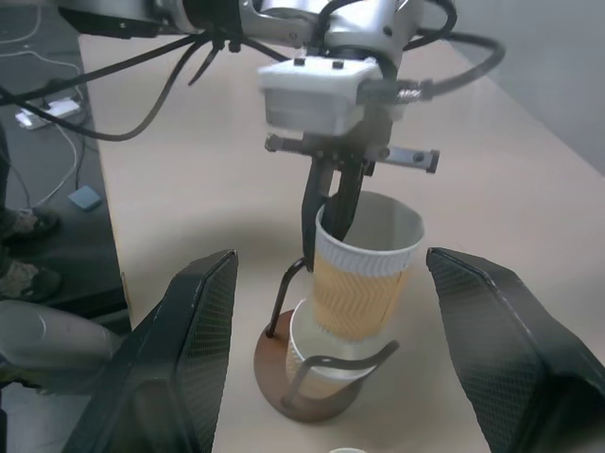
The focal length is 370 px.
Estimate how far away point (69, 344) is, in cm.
41.7
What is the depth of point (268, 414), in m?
0.315
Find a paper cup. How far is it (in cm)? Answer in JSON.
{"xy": [360, 273], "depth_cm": 21.7}
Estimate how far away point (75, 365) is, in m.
0.418
